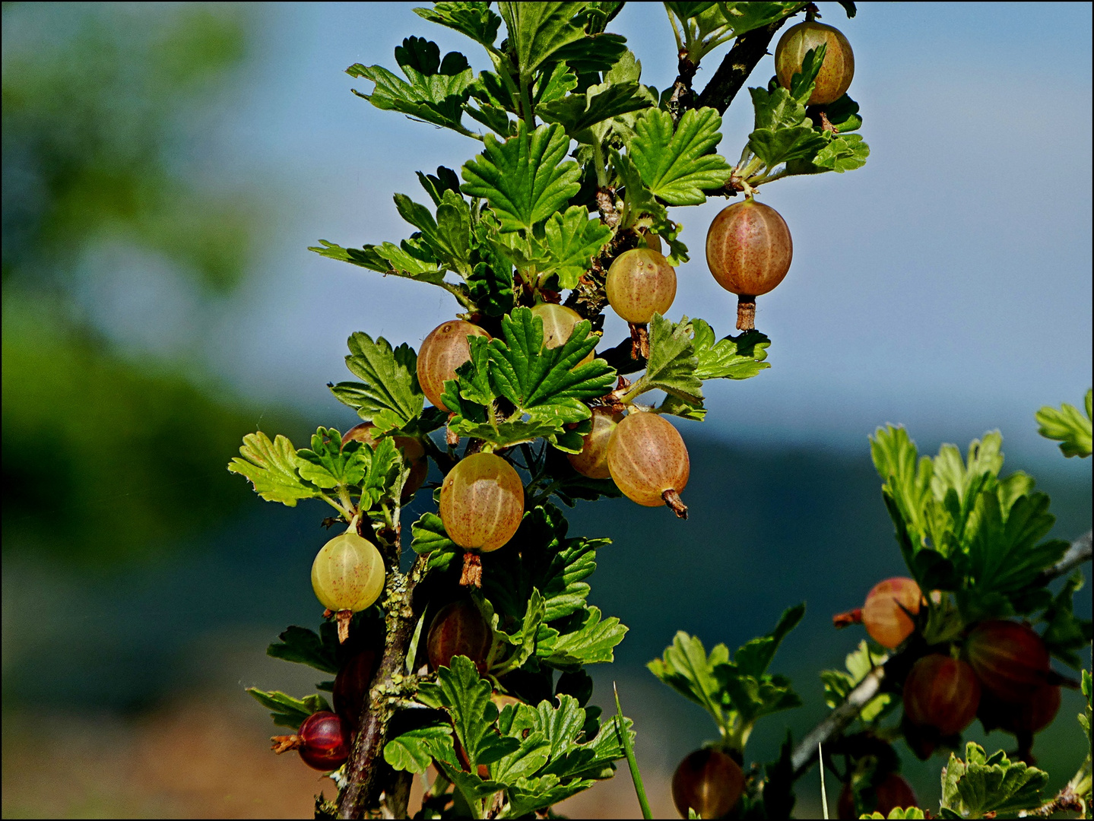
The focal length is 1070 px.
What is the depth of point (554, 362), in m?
0.173
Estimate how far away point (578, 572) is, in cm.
19.8
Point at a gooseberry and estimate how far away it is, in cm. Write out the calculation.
Pixel: (748, 254)
Edge pixels: (746, 329), (749, 197)
Size in the image = sqrt((749 - 746)^2 + (329 - 197)^2) = 132 px
Physical size: about 2.4 cm
Depth = focal length * physical size / size in the image = 1070 * 2.4 / 132 = 19.5 cm
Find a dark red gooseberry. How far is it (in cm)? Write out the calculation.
Pixel: (941, 694)
Edge pixels: (920, 659), (962, 729)
Size in the image = sqrt((962 - 920)^2 + (729 - 659)^2) = 82 px
Physical size: about 1.8 cm
Depth = focal length * physical size / size in the image = 1070 * 1.8 / 82 = 23.5 cm
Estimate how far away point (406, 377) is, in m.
0.210
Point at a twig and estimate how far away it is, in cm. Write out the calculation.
Pixel: (737, 67)
Edge pixels: (705, 107), (803, 4)
Size in the image = sqrt((803 - 705)^2 + (107 - 4)^2) = 142 px
Physical size: about 2.7 cm
Depth = focal length * physical size / size in the image = 1070 * 2.7 / 142 = 20.3 cm
